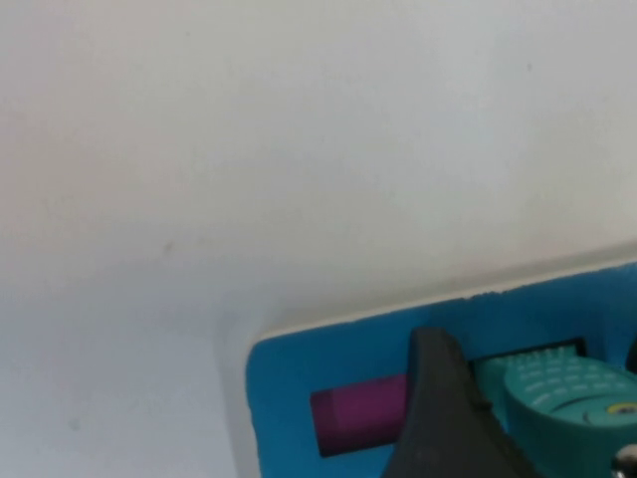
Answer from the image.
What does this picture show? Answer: A close-up of a pale, plain surface beside a blue panel with a magenta piece, a teal rounded object and a blurry dark shape in front.
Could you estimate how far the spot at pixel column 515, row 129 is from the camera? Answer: The depth is 13.2 centimetres.
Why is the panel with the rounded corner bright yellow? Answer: The panel with the rounded corner is actually blue, not yellow.
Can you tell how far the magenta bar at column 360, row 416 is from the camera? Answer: About 13.0 centimetres.
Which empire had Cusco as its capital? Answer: The Inca Empire
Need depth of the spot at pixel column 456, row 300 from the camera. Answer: About 12.6 centimetres from the camera.
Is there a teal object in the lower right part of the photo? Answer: Yes, there is.
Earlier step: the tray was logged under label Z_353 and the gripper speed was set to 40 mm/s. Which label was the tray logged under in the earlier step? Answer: The tray was logged under label Z_353.
